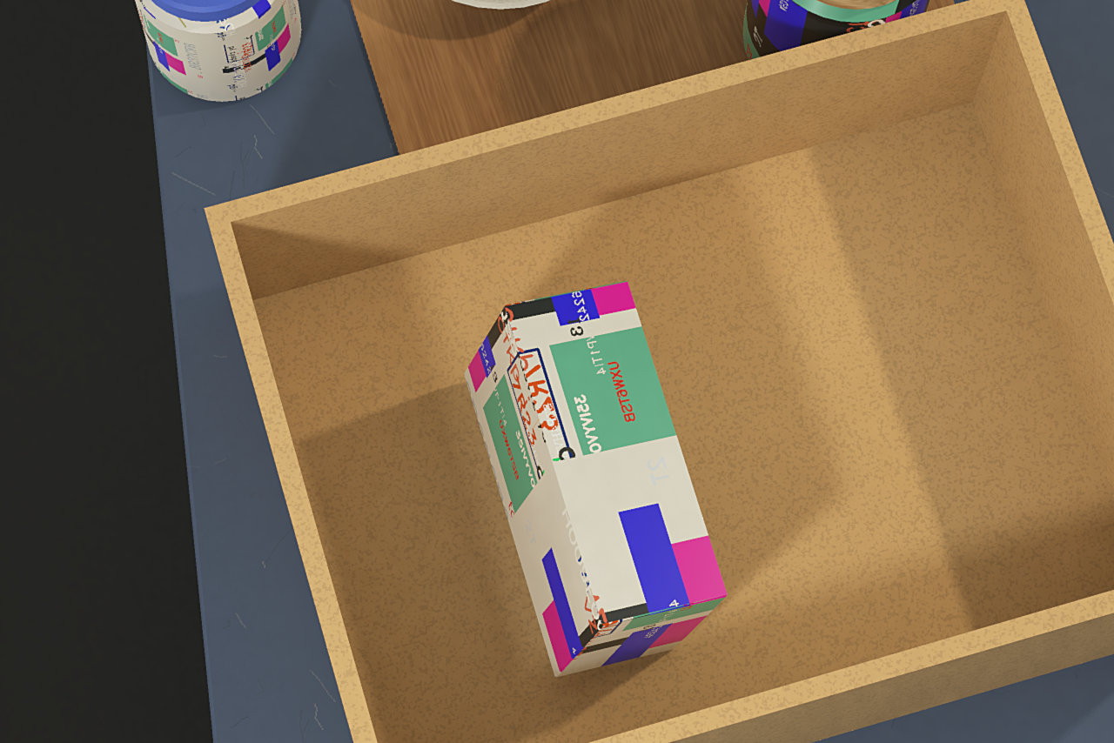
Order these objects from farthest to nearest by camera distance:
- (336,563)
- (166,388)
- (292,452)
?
(166,388) > (336,563) > (292,452)

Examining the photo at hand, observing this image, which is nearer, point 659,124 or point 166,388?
point 659,124

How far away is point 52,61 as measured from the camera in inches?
92.82

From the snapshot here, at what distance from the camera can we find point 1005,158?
62.53 inches

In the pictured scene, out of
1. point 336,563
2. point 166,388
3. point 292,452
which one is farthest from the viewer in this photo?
point 166,388

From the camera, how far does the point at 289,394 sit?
1.573 meters

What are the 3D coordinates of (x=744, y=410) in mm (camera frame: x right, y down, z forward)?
(93, 19, 1573)

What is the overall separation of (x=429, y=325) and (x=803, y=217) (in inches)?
7.73

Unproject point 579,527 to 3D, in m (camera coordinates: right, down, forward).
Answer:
(0.010, 0.071, 1.450)

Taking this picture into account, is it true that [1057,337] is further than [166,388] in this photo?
No

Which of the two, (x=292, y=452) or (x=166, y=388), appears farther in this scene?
(x=166, y=388)

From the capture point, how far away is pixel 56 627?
87.92 inches

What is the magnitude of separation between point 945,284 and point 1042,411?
0.263ft

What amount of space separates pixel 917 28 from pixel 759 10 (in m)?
0.088

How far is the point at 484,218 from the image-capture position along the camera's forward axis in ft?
5.160

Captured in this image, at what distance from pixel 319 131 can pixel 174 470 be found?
695mm

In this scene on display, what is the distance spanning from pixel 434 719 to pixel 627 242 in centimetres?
26.0

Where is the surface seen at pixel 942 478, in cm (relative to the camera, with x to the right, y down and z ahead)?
(18.9, 5.3, 156.4)

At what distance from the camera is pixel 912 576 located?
155.0cm

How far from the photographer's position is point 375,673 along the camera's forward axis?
1532mm

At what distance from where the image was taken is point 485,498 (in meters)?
1.559

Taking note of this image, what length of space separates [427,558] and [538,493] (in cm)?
8.9

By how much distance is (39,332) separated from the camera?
7.533ft
